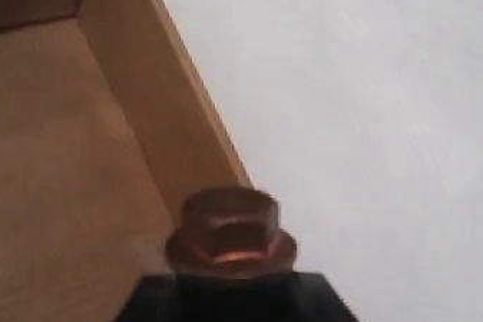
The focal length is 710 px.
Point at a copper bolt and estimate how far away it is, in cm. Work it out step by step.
Location: (228, 236)
Edge pixels: (231, 186), (231, 278)
Span in the image = 278 − 186 = 92 px
Real span ≈ 1.4 cm
Depth = focal length × real span ÷ span in the image = 710 × 1.4 ÷ 92 = 10.8 cm
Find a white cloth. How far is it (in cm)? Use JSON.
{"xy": [434, 46], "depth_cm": 29.1}
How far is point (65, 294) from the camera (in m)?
0.203
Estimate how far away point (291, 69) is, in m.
0.256
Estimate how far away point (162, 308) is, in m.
0.100
